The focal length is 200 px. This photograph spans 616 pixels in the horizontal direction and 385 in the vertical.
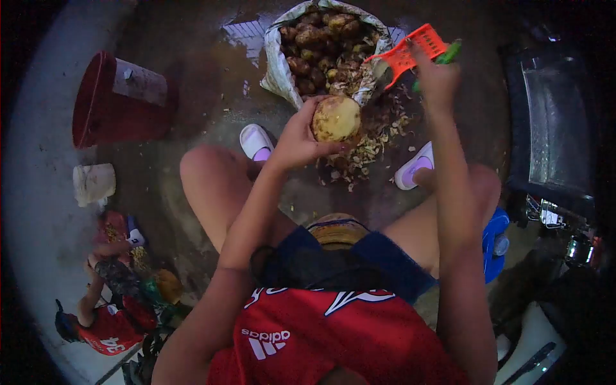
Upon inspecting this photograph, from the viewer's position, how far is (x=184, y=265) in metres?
1.023

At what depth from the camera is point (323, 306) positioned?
21.3 centimetres

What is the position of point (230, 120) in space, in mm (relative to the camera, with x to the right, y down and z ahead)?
(-332, -305, 779)

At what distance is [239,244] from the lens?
0.292 metres

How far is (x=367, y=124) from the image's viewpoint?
27.83 inches

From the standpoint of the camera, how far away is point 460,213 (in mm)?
218

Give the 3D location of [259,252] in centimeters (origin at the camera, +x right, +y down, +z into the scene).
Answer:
(-8.3, 10.6, 32.8)

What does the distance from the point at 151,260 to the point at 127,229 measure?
0.926ft

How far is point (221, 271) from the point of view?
0.903 feet

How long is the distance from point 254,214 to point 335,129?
0.585ft

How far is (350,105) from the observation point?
0.872 feet

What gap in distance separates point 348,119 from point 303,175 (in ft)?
1.699

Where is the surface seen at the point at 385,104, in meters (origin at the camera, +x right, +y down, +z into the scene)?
(0.309, -0.340, 0.678)

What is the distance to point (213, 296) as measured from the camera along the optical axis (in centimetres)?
23.0

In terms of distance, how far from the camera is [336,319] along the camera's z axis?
188 millimetres

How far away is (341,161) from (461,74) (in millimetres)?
575
